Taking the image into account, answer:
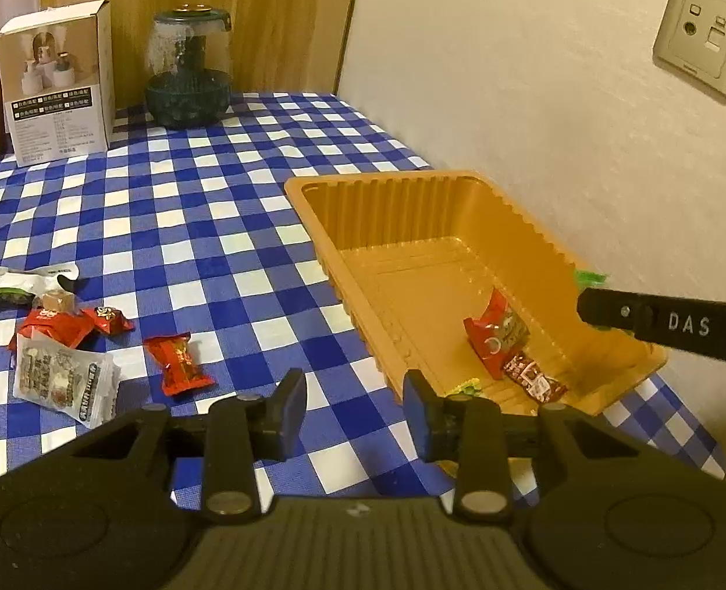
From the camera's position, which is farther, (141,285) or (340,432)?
(141,285)

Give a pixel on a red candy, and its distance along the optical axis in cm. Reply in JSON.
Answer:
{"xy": [180, 362], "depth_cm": 25.5}

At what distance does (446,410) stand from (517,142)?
414 mm

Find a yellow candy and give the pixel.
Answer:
(465,389)

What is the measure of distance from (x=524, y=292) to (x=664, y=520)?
1.134 feet

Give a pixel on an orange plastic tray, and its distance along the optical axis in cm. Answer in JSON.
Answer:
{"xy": [427, 208], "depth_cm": 41.0}

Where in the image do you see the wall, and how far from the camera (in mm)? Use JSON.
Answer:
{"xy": [572, 109], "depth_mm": 365}

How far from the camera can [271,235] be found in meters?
0.392

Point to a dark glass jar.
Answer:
(188, 74)

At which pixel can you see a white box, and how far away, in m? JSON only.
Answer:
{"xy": [57, 80], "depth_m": 0.364}

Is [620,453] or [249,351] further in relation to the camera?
[249,351]

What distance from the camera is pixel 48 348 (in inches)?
8.47

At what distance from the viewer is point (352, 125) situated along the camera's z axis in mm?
623

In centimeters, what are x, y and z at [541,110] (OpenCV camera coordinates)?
(18.8, -19.1, 39.9)

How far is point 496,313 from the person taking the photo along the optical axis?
12.71 inches

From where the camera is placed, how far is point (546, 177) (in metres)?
0.417

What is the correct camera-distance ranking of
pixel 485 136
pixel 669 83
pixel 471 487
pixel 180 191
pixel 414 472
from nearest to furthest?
pixel 471 487, pixel 414 472, pixel 669 83, pixel 180 191, pixel 485 136

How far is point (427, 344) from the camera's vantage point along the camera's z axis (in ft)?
1.077

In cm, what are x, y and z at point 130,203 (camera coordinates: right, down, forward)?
(-23.6, -9.0, 38.9)

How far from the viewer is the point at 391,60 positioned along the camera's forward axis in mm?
584

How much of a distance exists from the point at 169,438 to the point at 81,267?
0.307m

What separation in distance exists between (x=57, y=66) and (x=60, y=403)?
395 millimetres

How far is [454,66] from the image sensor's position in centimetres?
48.5
